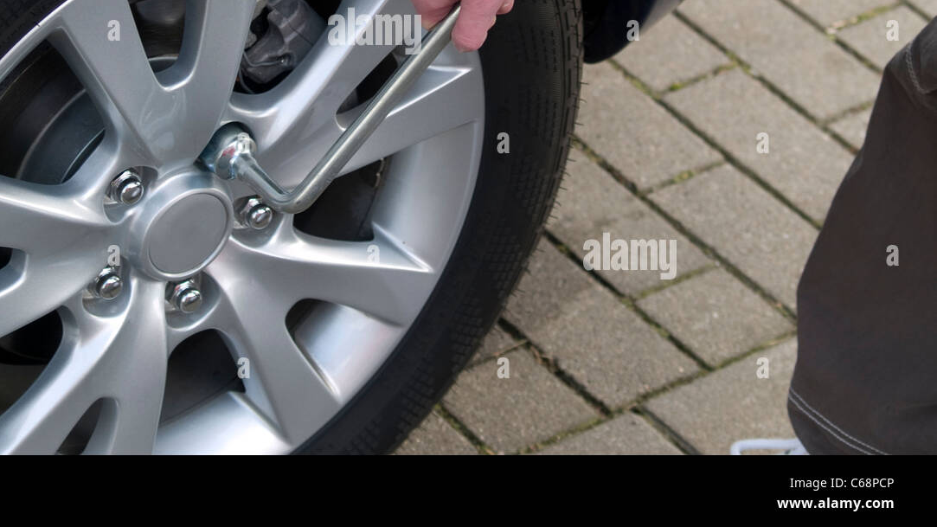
the wheel hub cap seen at [182, 227]_width (m) = 0.07
the brake caliper seen at [278, 32] distance from viewpoint (m) = 1.34
farthest of the paving stone seen at [780, 47] and the lug wrench seen at [341, 151] = paving stone
